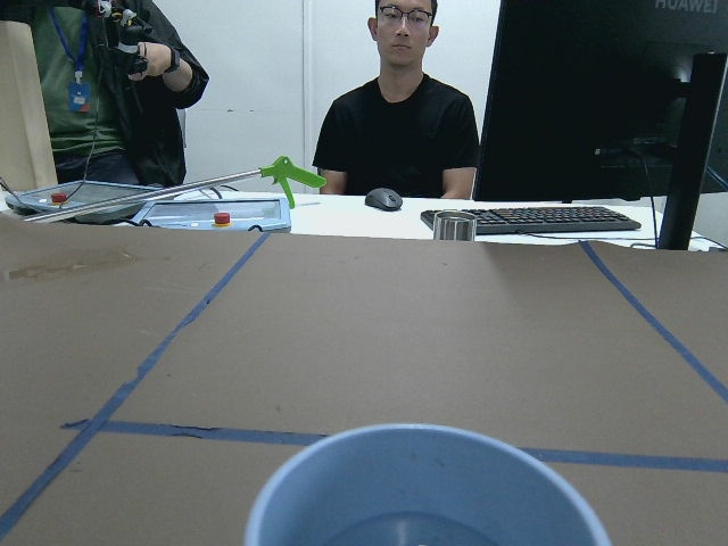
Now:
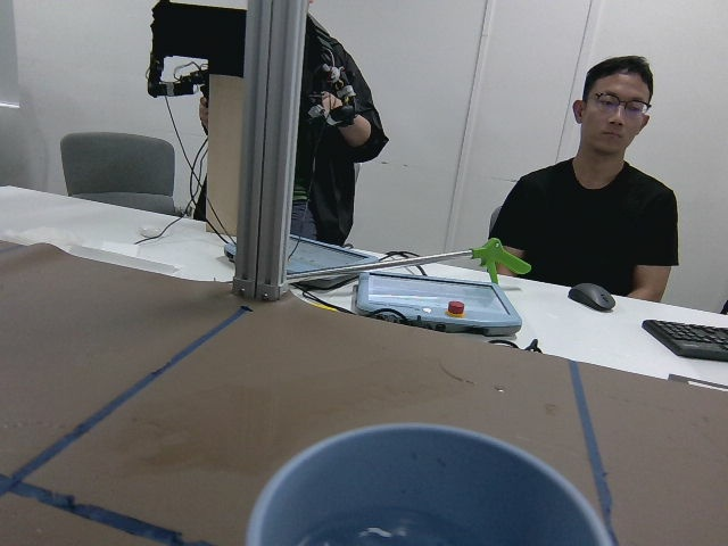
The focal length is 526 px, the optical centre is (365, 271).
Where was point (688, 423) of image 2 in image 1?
[336, 263]
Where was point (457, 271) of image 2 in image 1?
[258, 193]
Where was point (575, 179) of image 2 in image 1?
[380, 95]
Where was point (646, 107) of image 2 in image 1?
[430, 17]
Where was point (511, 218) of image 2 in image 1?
[327, 143]
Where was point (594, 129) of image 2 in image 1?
[385, 43]
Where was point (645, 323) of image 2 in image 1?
[422, 214]
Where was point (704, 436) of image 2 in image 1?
[343, 270]
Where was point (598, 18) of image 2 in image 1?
out of view
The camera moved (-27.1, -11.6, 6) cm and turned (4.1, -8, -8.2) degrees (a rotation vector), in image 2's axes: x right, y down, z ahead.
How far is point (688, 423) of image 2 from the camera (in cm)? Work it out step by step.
Match in image 1: (336, 263)
Lens distortion: small
Without the rotation = (336, 263) rotated by (-4.1, 8, 8.2) degrees = (408, 302)
Parallax in x = 408 − 688 = -280 px
Pixels from centre = 408 − 365 = 43 px
Depth = (focal length × move right − pixels from centre × move ahead) / parallax = (526 × (-27.1) − 43 × 6) / (-280) = (-14254.6 − 258) / (-280) = -14512.6 / (-280) = 51.8 cm
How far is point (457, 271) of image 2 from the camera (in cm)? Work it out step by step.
Match in image 1: (258, 193)
Lens distortion: small
Without the rotation = (258, 193) rotated by (-4.1, 8, 8.2) degrees = (342, 223)
Parallax in x = 342 − 457 = -115 px
Pixels from centre = 342 − 365 = -23 px
Depth = (focal length × move right − pixels from centre × move ahead) / parallax = (526 × (-27.1) − (-23) × 6) / (-115) = (-14254.6 − (-138)) / (-115) = -14116.6 / (-115) = 122.8 cm
